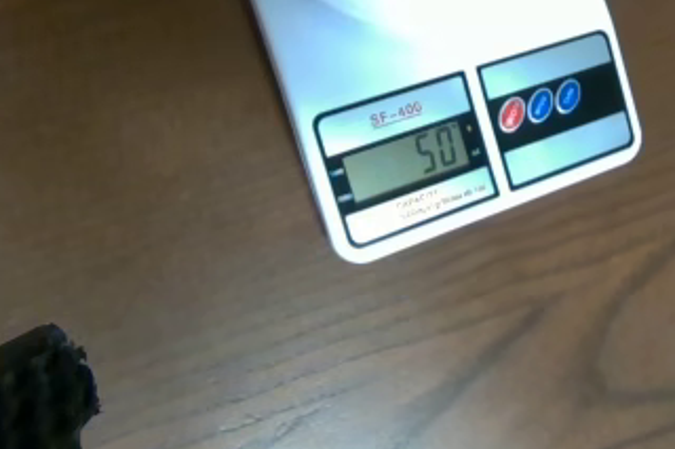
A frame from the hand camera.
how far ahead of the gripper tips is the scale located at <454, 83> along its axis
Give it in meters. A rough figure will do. Roughly 0.20 m.
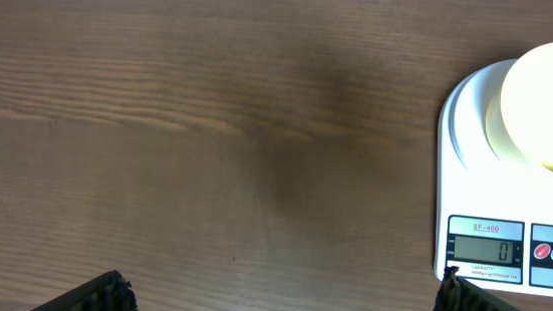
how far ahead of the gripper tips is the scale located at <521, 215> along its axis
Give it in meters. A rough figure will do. Roughly 0.18 m.
